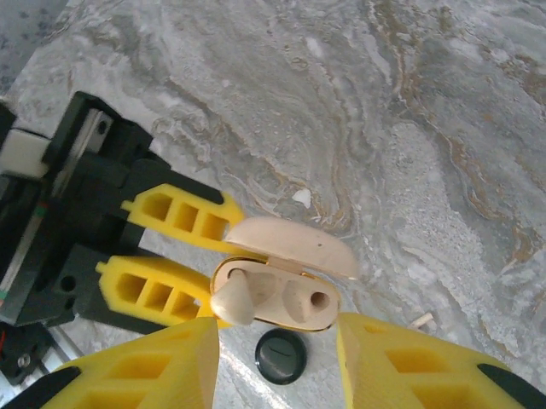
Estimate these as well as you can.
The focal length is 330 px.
<question>Position of the lid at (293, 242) w.r.t. the fingertips, camera axes x right, y down, z forward, in millimeters.</question>
<answer>(6, -22, 25)</answer>
